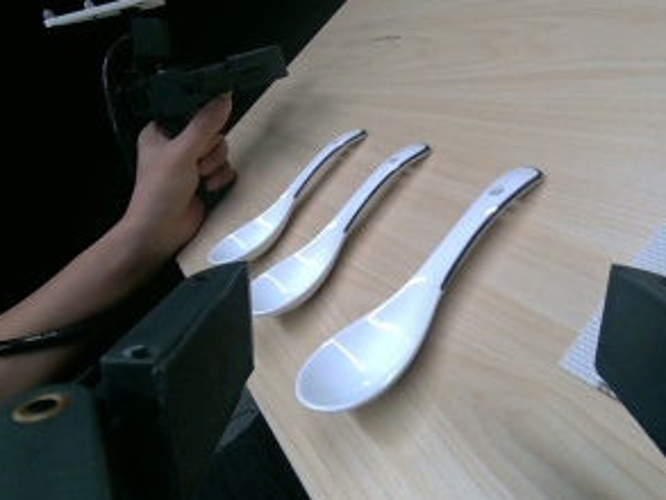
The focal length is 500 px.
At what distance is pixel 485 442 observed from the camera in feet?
0.499

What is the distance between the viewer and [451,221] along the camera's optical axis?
0.226 metres

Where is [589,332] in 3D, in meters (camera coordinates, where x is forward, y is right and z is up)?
(0.149, 0.081, -0.026)

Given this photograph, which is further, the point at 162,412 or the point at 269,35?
the point at 269,35

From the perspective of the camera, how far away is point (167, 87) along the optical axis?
37.9cm

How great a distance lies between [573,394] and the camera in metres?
0.142

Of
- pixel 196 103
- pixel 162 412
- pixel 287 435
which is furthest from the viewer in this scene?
pixel 196 103

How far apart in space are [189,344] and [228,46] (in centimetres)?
118.7

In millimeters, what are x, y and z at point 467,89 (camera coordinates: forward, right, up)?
(287, 80, 95)

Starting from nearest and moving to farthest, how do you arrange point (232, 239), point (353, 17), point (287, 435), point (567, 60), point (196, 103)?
point (287, 435), point (567, 60), point (232, 239), point (196, 103), point (353, 17)

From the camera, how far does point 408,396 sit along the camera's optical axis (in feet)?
0.601

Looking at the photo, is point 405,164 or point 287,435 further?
point 405,164

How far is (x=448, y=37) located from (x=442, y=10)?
0.052 metres

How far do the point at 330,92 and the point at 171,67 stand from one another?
0.425 ft

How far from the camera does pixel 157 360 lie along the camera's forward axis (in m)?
0.066

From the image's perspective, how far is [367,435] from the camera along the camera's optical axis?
18.6 cm

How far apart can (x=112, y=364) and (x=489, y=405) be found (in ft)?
0.418

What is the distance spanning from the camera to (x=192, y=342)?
0.074 metres

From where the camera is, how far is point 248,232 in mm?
332

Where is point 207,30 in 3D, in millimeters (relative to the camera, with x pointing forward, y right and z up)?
(1115, -272, 482)

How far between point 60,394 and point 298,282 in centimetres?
19.3

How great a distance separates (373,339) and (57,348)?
0.309 m

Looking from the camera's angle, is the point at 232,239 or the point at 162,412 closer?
the point at 162,412
